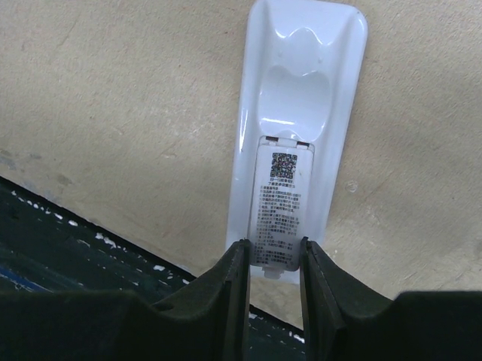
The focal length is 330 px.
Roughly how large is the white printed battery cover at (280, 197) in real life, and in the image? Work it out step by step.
Real span ≈ 6.4 cm
Edge pixels: (272, 276), (287, 139)
Apparent span = √((287 - 272)² + (276 - 139)²) = 138 px
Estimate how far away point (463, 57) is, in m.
0.14
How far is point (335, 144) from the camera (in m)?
0.14
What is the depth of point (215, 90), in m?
0.16
